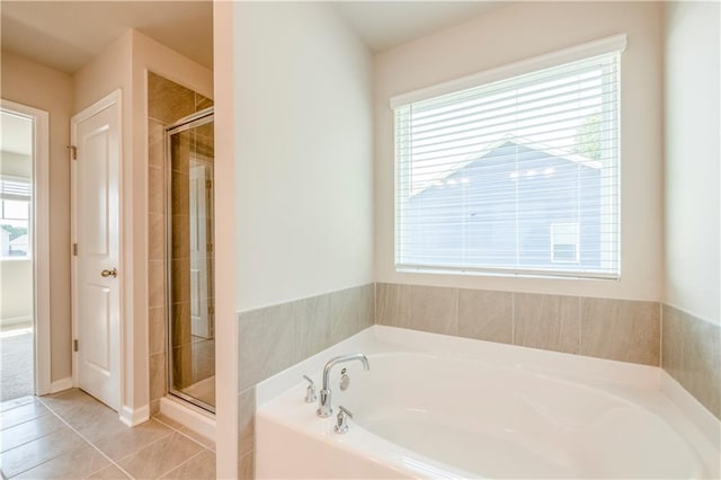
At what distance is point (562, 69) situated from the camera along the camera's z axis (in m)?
1.60

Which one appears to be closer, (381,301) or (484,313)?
(484,313)

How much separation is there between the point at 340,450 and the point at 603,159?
1.77 meters

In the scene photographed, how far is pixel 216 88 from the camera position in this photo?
1.19m

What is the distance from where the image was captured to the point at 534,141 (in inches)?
65.8

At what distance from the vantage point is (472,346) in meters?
1.83

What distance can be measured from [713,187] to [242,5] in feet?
5.96

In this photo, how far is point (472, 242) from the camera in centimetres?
186

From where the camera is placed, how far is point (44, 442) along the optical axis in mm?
1742

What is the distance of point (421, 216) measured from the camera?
204 centimetres

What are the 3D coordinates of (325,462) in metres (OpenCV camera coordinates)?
(-0.12, 0.77, 1.05)

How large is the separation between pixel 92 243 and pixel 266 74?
6.63 ft

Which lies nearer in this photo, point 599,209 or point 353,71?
point 599,209

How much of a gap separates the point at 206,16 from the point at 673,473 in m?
3.12

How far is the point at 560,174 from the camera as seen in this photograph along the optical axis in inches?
63.5

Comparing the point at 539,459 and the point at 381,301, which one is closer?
the point at 539,459

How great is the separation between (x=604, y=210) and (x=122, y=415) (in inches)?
123

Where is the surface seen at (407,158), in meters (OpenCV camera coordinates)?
(0.32, -0.56, 2.08)

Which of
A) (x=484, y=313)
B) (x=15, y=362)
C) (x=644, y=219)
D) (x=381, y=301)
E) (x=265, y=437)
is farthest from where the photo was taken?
(x=15, y=362)

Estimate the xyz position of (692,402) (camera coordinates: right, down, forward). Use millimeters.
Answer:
(1270, 623, 1156)

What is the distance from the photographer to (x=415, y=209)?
2064 mm

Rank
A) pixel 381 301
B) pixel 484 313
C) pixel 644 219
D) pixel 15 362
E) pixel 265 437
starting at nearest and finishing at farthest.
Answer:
pixel 265 437, pixel 644 219, pixel 484 313, pixel 381 301, pixel 15 362

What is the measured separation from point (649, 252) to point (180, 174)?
2.83m
